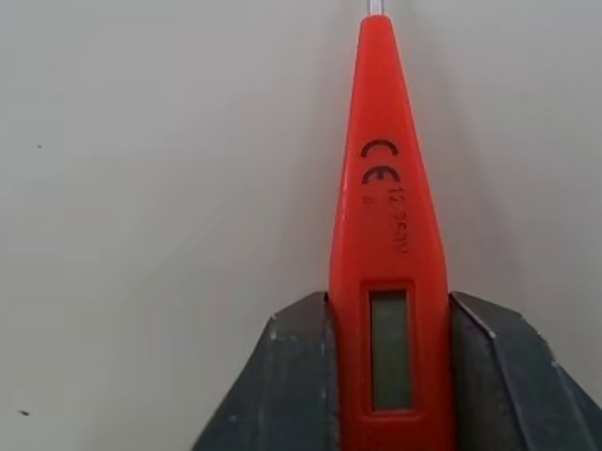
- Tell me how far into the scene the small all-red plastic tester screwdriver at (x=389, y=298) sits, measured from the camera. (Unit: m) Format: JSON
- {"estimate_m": 0.087}
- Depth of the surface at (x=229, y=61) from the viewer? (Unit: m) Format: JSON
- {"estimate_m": 0.117}
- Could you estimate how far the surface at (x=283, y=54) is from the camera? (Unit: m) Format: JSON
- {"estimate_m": 0.117}
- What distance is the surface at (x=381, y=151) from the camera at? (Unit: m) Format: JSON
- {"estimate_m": 0.098}
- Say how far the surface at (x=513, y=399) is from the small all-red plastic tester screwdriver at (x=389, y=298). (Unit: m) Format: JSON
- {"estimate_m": 0.025}
